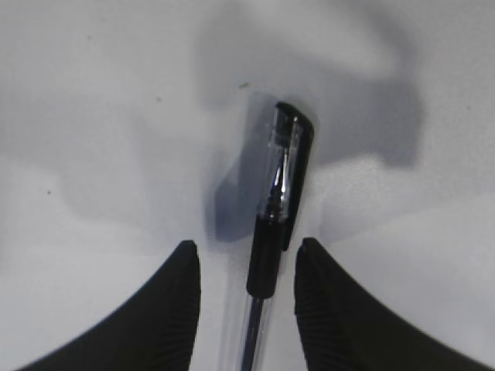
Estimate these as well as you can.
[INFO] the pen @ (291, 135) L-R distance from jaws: right: 0.5 inches
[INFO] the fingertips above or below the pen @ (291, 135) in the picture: below
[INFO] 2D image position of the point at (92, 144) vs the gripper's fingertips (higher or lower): higher
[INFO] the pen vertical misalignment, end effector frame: up: 1.4 inches
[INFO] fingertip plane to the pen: 0.2 inches
